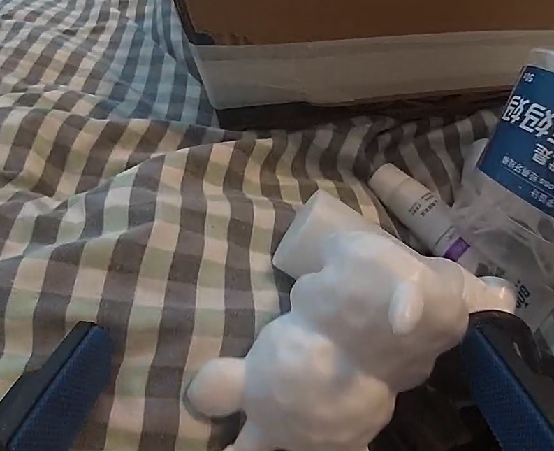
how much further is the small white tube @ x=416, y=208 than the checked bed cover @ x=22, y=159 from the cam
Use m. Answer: 0.047 meters more distance.
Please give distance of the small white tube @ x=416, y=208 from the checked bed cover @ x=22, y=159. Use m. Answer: It comes to 0.186 meters.
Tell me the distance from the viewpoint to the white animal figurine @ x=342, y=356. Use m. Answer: Roughly 0.099 meters from the viewpoint.
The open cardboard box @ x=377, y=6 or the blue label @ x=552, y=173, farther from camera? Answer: The open cardboard box is more distant.
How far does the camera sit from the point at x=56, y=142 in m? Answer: Roughly 0.172 meters from the viewpoint.
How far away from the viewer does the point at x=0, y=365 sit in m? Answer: I'd estimate 0.096 meters.
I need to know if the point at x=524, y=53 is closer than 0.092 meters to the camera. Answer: No.
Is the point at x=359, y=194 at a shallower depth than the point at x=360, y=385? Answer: No.
